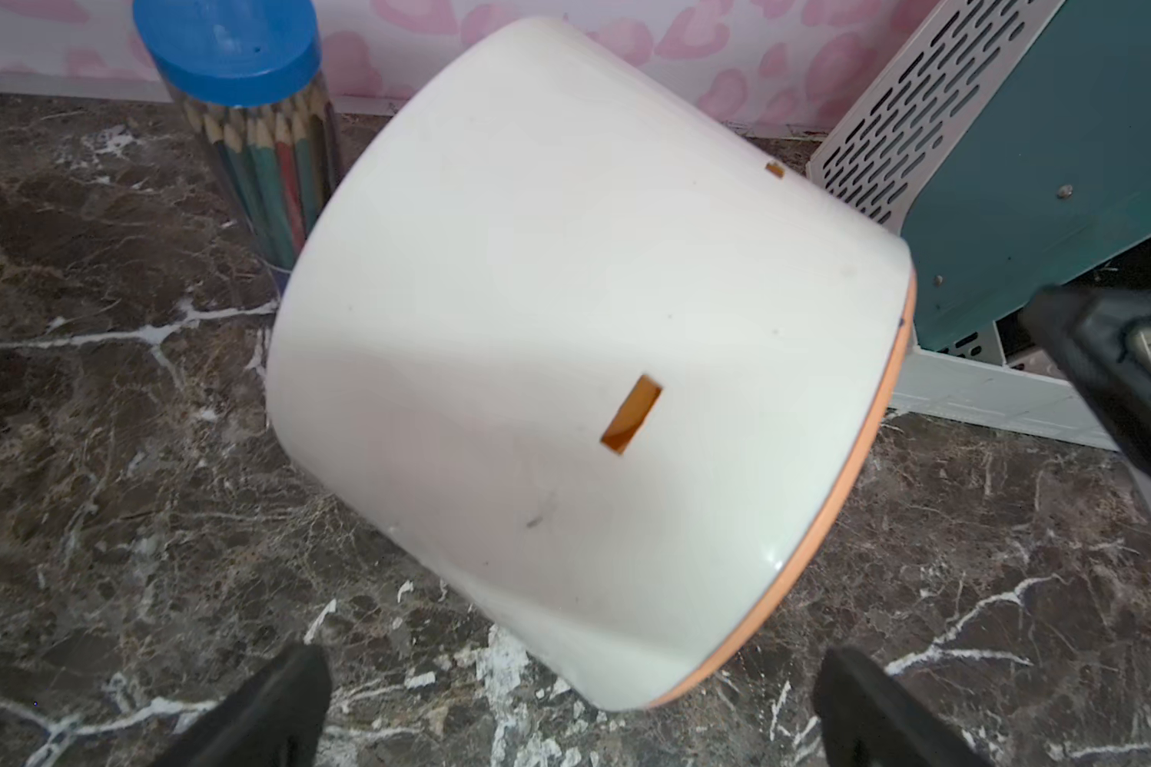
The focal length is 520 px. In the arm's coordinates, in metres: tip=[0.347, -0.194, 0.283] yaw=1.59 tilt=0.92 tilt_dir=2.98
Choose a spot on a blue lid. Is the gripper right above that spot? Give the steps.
Blue lid: pixel (232, 41)
Spot straight below the gripper: (476, 646)
Gap right in the image ≈ -0.127 m
Gap up in the image ≈ 0.213 m
Image right, in the arm's axes = (cos(yaw), sin(yaw)) = (cos(1.59), sin(1.59)) = (-0.019, 1.000)
Image up, in the arm's axes = (-sin(yaw), cos(yaw)) = (-1.000, -0.019)
Move = gap right × image right + gap up × image up = -0.127 × (-0.019, 1.000) + 0.213 × (-1.000, -0.019) = (-0.211, -0.131) m
Target = tip + move = (0.347, -0.194) + (-0.211, -0.131) = (0.136, -0.325) m
Distance to move = √((-0.211)² + (-0.131)²) = 0.248 m
Lined up (within 0.02 m)? 0.248 ≥ 0.02, so no
